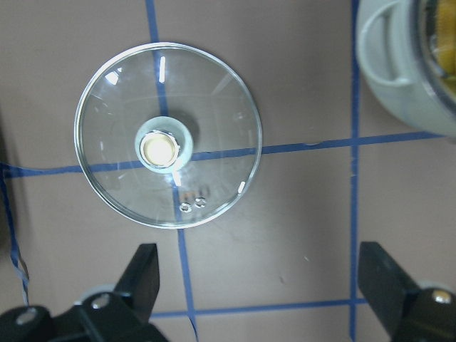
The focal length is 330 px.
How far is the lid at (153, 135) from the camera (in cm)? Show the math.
Real span ≈ 23.8 cm
Edges: (75, 135), (261, 135)
Span in pixels = 261 - 75 = 186 px
Depth = focal length · real span / span in pixels = 330 · 23.8 / 186 = 42.2 cm
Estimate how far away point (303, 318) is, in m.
0.495
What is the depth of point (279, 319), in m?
0.496
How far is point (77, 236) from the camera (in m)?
0.467
